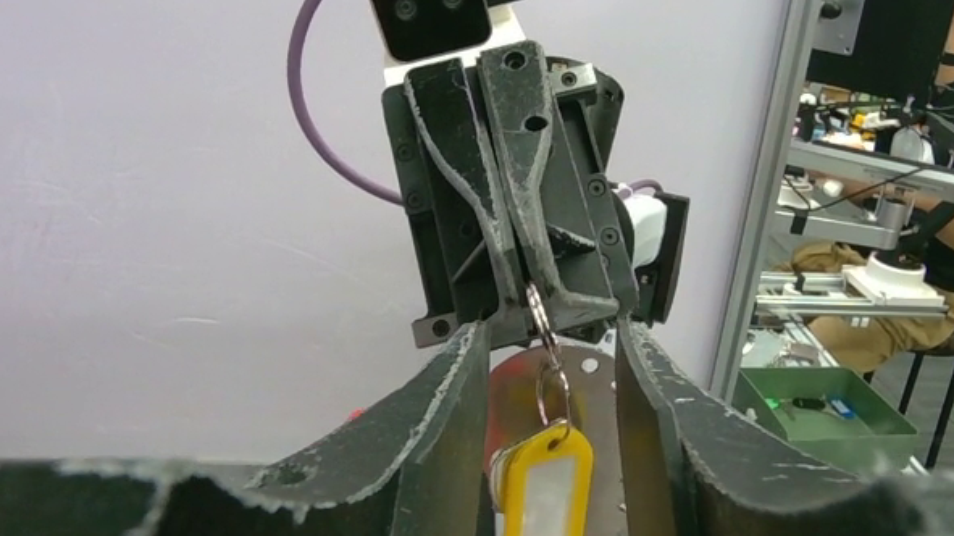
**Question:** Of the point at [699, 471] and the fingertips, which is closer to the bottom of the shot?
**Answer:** The point at [699, 471].

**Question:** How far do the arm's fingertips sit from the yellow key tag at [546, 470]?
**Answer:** 3 centimeters.

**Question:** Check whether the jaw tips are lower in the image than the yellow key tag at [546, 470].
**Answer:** No.

